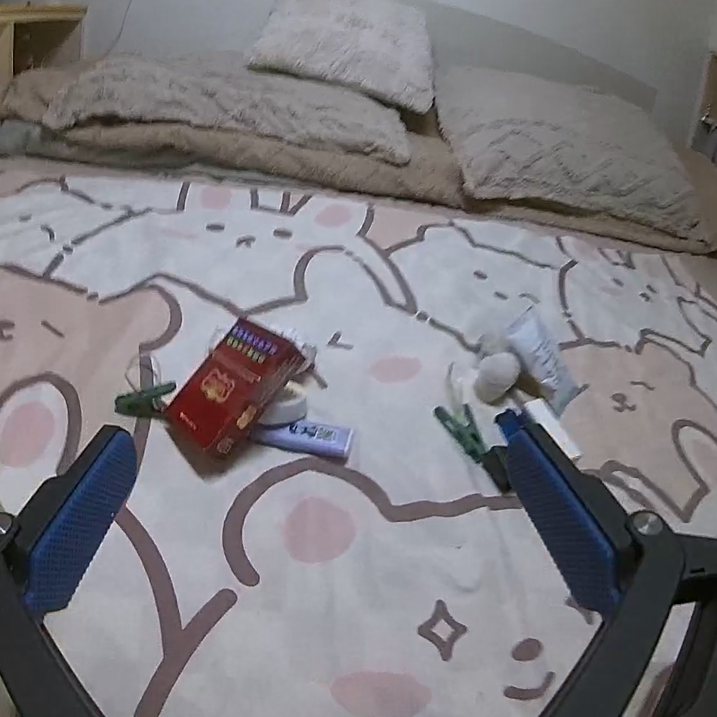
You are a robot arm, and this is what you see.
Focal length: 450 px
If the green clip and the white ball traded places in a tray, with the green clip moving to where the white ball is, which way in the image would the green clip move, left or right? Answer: right
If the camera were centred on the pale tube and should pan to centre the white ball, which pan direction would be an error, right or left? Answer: left
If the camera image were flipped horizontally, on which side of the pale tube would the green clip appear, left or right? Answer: right
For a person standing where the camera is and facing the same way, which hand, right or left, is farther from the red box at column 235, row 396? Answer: right
